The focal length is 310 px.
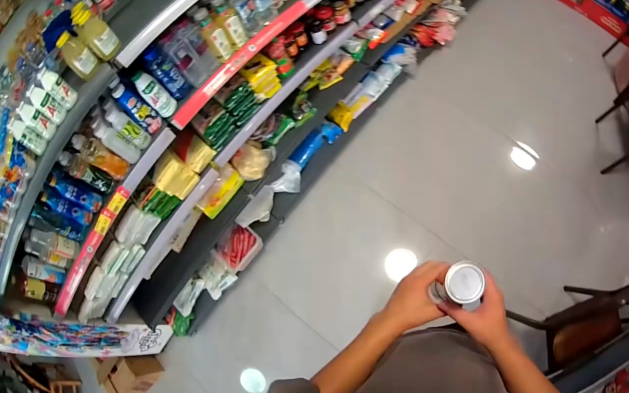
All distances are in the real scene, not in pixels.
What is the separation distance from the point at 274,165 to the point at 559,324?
139.1 centimetres

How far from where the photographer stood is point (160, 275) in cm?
133.9

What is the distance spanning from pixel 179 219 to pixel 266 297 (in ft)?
2.394

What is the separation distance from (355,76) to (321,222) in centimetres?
80.8

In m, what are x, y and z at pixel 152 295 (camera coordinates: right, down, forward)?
(-0.818, 0.486, 1.304)

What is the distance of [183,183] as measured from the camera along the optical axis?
1.027 metres

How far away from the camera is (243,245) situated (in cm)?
152.4

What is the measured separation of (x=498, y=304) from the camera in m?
0.403

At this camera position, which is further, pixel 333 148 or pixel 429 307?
pixel 333 148

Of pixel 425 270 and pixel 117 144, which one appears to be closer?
pixel 425 270

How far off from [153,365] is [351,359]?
1.703 metres

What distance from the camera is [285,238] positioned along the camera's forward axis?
1625 mm

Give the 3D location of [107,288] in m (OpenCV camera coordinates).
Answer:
(-0.841, 0.365, 0.970)

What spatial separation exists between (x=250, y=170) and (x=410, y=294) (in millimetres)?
982

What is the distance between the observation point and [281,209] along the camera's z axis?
1.641 m

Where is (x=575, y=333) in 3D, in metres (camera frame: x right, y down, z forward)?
(0.912, 0.522, 0.707)

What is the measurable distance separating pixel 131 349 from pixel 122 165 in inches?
42.64

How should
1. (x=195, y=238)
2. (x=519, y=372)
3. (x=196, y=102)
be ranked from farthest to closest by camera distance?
(x=195, y=238) > (x=196, y=102) > (x=519, y=372)

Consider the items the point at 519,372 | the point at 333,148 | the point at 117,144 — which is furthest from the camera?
the point at 333,148

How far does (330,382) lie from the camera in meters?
0.423

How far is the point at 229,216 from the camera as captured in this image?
1.403 m

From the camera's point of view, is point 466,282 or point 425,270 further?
point 425,270

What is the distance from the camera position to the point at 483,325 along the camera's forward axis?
0.398 metres
